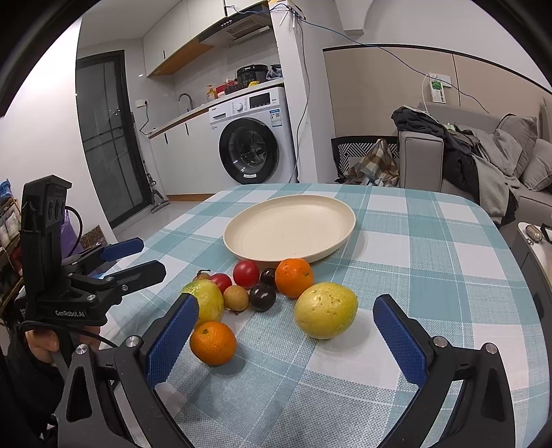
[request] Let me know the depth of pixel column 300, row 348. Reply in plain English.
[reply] Roughly 16.5cm from the viewpoint.
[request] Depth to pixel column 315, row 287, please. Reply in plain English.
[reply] The depth is 16.4cm.
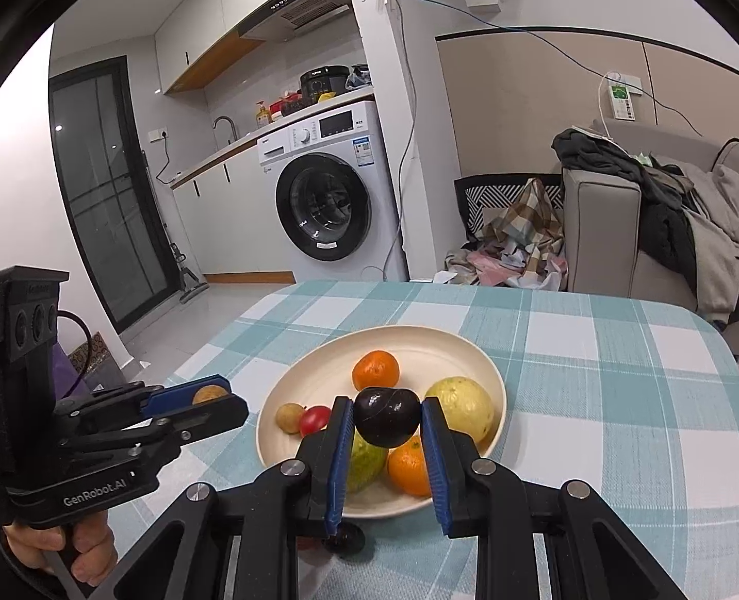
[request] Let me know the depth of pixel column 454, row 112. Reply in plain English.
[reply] Roughly 133.3cm from the viewpoint.
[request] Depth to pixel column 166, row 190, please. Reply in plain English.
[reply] The depth is 192.4cm.
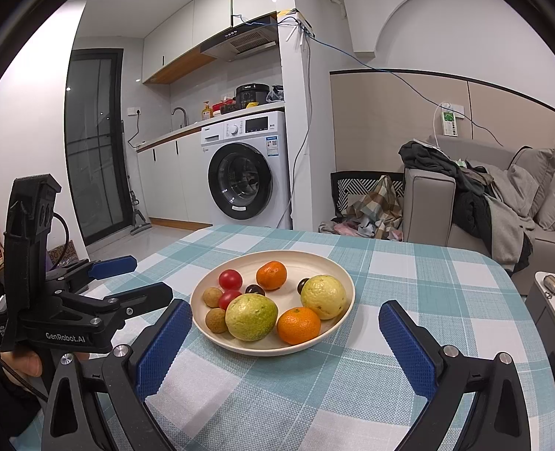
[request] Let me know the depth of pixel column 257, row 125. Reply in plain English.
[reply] Roughly 119.1cm from the viewpoint.
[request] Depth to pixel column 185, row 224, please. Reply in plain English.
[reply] The depth is 196.3cm.
